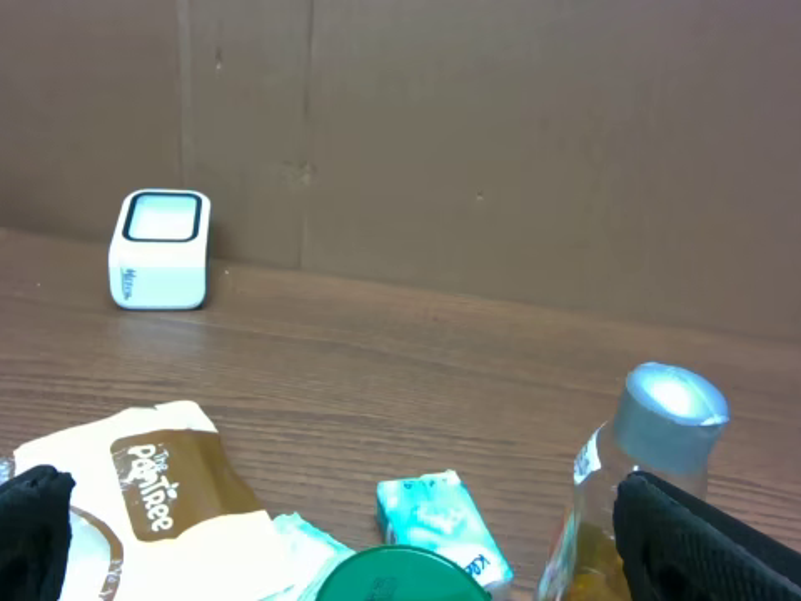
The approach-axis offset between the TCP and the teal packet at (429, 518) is 144 millimeters.
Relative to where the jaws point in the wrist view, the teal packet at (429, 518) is 158 millimeters down.
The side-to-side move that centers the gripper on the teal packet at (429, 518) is 39 millimeters to the right.
